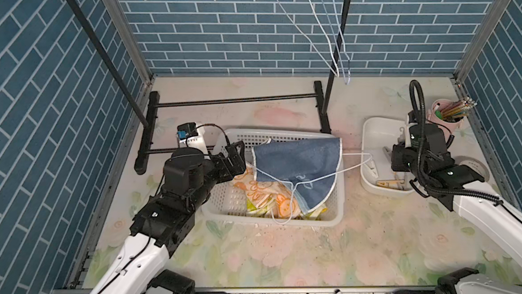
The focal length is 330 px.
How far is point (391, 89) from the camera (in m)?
1.205
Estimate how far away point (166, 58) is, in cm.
121.6
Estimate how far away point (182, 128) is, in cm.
67.4
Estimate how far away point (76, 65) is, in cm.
86.0
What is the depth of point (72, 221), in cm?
84.6
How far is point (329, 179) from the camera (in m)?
0.862
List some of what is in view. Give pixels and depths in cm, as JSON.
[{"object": "blue bear towel", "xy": [311, 167], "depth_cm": 89.4}, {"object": "orange bunny towel", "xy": [280, 199], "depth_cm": 82.5}, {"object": "black clothes rack frame", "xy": [149, 108], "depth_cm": 111.7}, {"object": "bundle of coloured pencils", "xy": [460, 108], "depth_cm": 93.3}]
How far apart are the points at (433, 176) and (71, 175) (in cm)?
86.2
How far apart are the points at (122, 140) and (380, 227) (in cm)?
86.6
